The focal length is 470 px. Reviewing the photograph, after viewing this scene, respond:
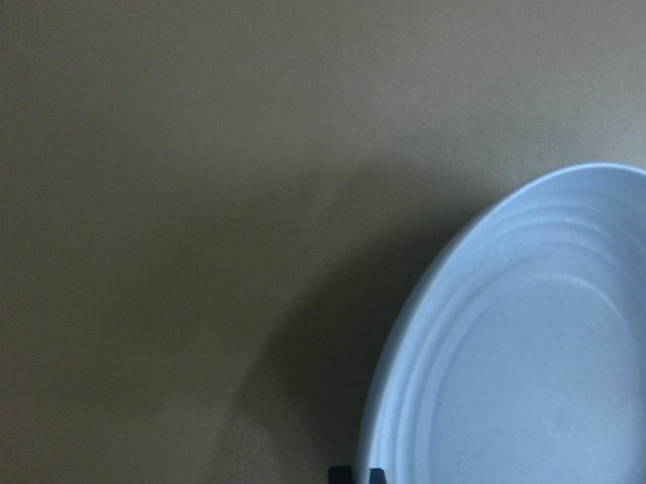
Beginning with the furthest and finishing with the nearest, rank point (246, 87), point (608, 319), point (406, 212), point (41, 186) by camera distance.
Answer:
point (608, 319) → point (406, 212) → point (246, 87) → point (41, 186)

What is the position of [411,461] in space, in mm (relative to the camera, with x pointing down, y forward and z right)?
(79, 170, 32)

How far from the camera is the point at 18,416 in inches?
5.67

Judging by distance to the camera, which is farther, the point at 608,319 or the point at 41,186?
the point at 608,319

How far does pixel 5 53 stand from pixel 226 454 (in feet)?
0.49

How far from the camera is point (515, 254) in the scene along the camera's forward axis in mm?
187

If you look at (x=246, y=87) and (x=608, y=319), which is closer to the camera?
(x=246, y=87)

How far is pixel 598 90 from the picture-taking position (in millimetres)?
227

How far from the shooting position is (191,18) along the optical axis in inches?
6.24

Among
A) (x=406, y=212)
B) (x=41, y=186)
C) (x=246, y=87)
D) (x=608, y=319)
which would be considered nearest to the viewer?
(x=41, y=186)

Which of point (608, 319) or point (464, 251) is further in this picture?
point (608, 319)

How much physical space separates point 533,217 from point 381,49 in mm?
89

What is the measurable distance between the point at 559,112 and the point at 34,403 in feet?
0.79

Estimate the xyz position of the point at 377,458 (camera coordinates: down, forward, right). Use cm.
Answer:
(7.1, 15.6, 1.8)

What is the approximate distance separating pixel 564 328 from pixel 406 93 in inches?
4.77

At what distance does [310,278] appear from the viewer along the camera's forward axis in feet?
0.58

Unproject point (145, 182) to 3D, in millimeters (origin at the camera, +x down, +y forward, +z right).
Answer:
(-21, 155, -59)

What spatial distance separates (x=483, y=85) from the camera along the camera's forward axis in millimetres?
203

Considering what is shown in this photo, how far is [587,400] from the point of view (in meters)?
0.21

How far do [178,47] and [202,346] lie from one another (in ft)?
0.33

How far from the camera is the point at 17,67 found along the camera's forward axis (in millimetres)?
141

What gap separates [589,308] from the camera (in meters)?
0.21

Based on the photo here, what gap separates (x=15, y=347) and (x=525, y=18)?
0.778 feet
